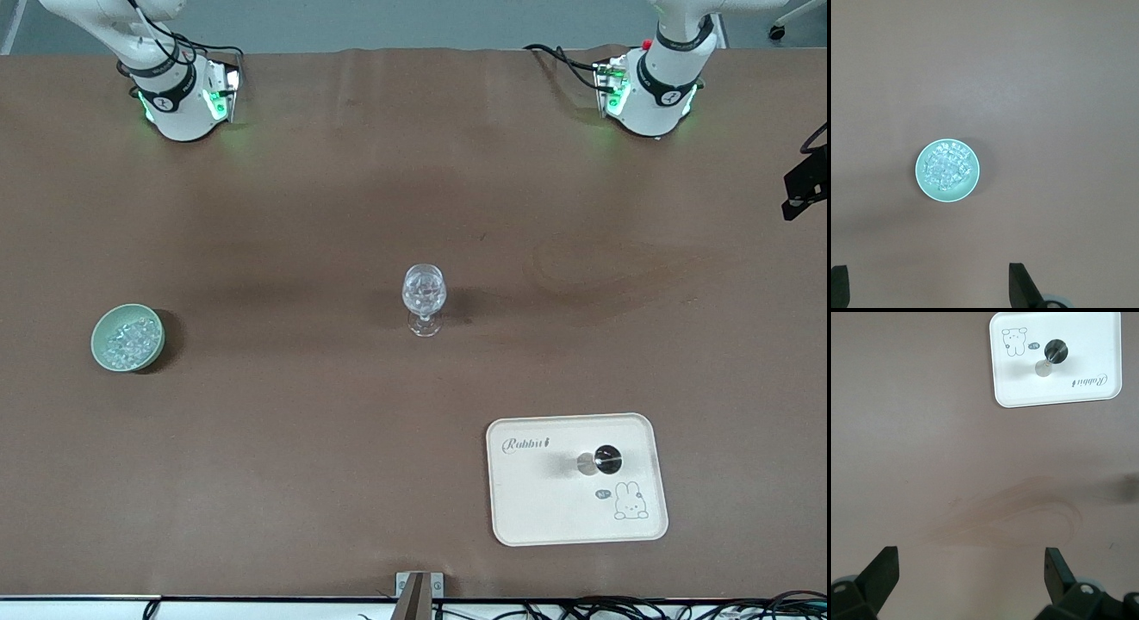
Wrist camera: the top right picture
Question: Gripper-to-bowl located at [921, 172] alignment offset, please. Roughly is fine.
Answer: left: 0.04m, up: 0.01m

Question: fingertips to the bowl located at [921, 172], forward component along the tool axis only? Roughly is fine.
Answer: approx. 0.43m

